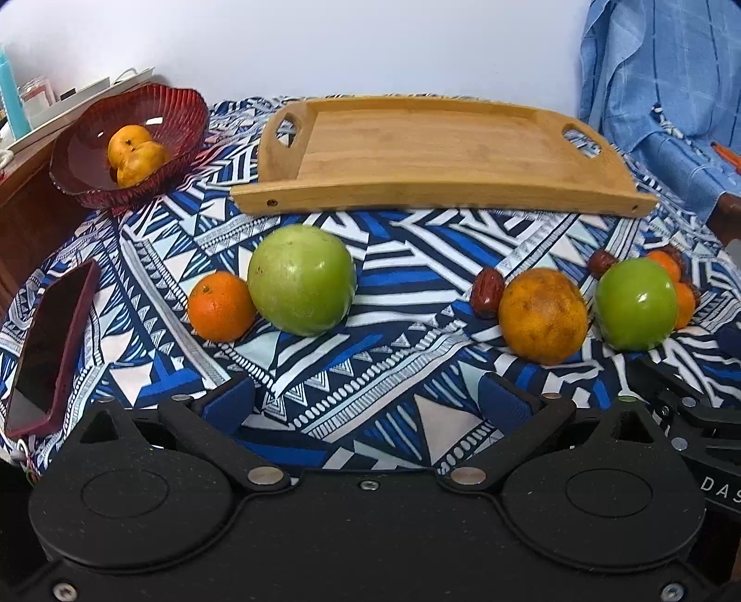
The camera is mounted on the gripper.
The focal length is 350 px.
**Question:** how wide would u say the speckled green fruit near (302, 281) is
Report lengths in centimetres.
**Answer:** Probably around 5.6 centimetres.

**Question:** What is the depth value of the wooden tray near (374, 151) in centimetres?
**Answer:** Somewhere near 31.8 centimetres.

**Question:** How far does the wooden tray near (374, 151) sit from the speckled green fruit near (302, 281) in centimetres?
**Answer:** It comes to 20.8 centimetres.

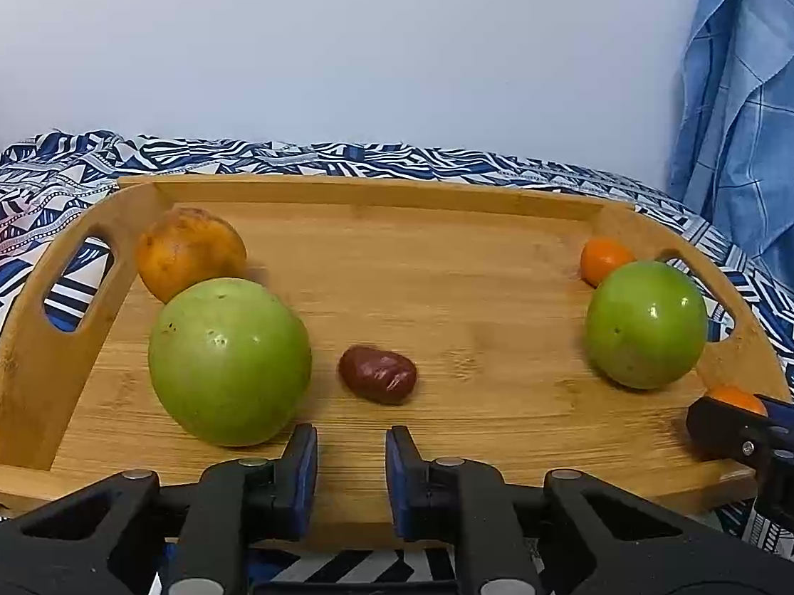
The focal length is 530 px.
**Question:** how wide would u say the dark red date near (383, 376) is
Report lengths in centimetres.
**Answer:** Probably around 2.0 centimetres.

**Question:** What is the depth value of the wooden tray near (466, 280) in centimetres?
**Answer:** Somewhere near 29.1 centimetres.

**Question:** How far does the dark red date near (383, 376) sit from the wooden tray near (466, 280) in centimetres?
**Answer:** It comes to 11.0 centimetres.

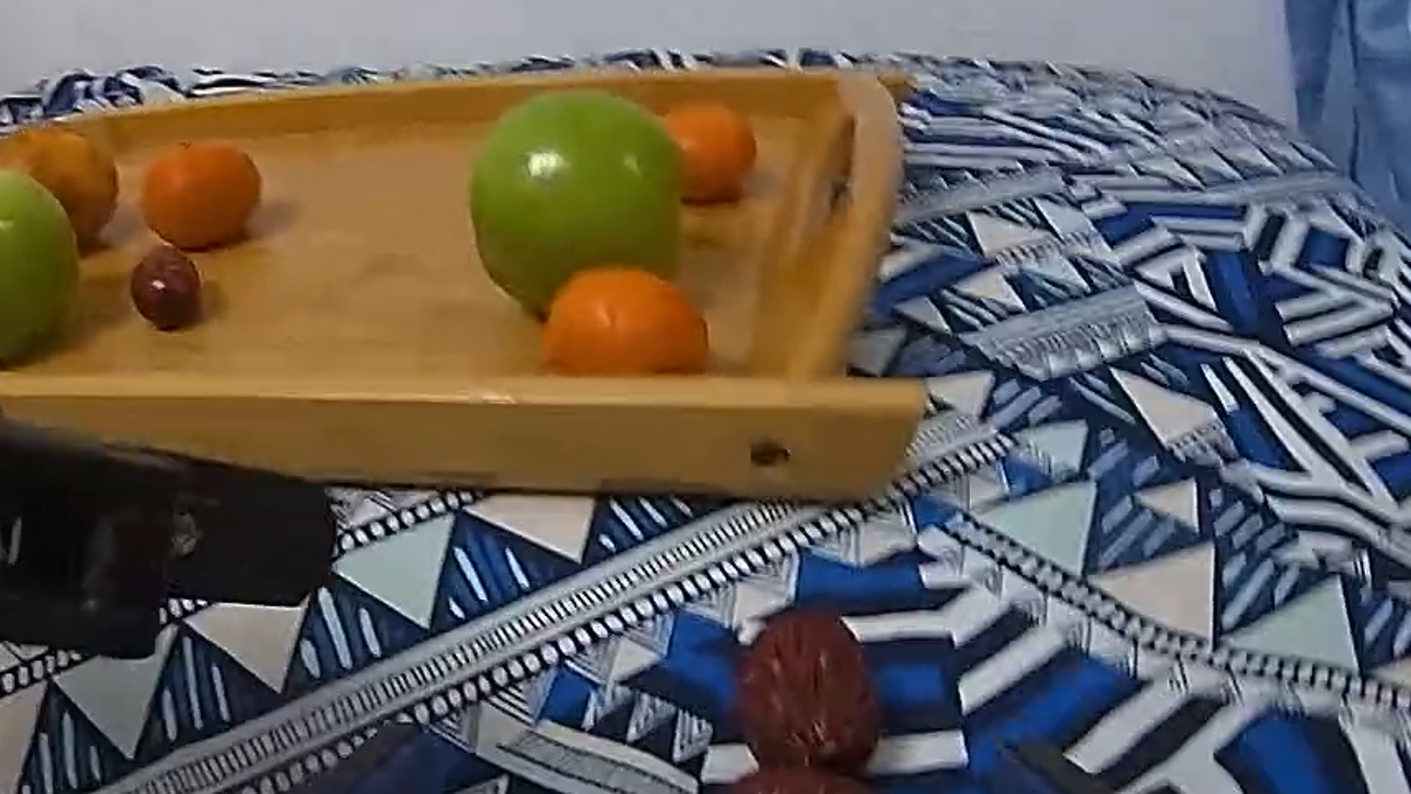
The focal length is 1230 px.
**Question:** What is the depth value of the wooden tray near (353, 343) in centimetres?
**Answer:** Somewhere near 31.8 centimetres.

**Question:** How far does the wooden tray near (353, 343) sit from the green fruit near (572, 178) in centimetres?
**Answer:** It comes to 7.6 centimetres.

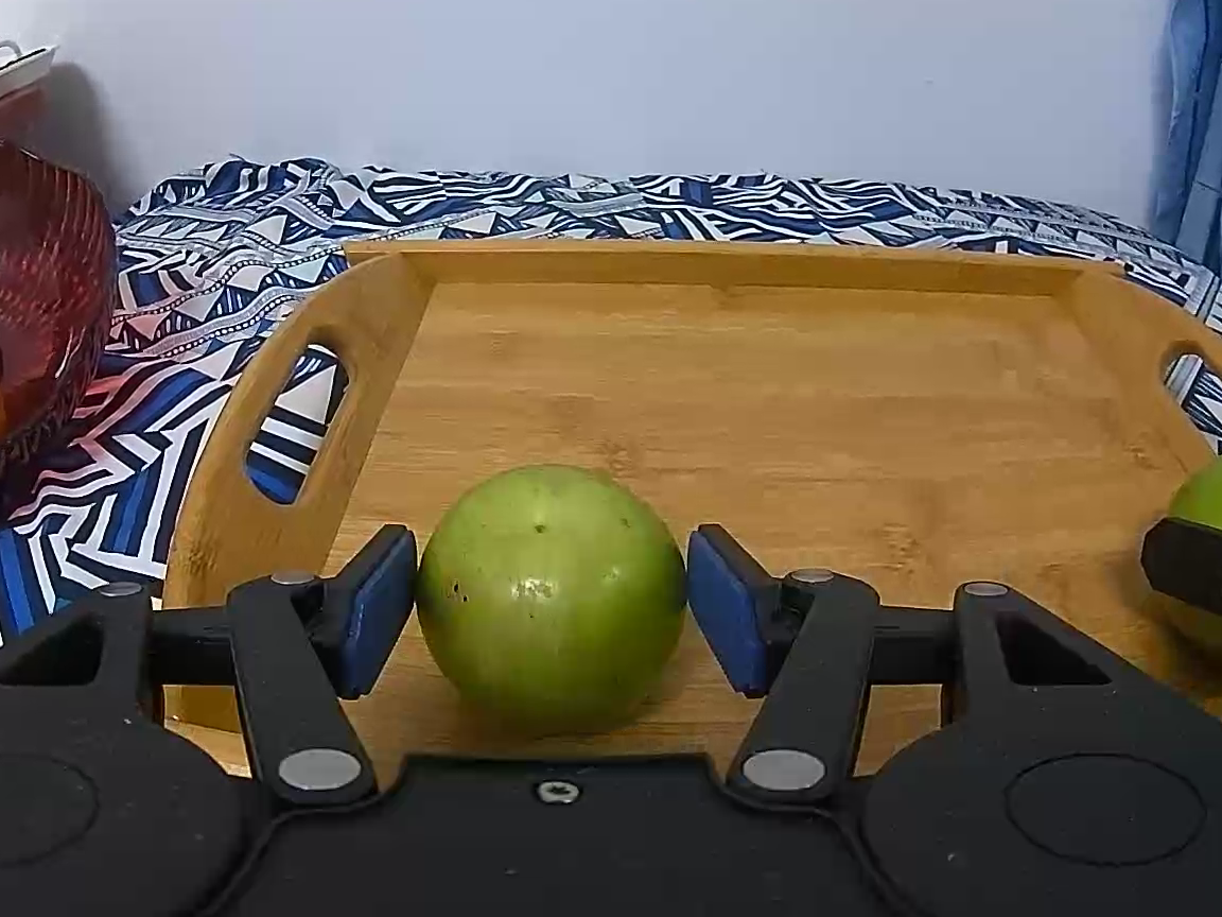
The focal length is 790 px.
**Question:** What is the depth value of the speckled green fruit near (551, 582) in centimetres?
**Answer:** Somewhere near 13.3 centimetres.

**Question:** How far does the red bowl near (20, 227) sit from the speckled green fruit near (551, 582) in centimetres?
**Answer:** It comes to 34.0 centimetres.

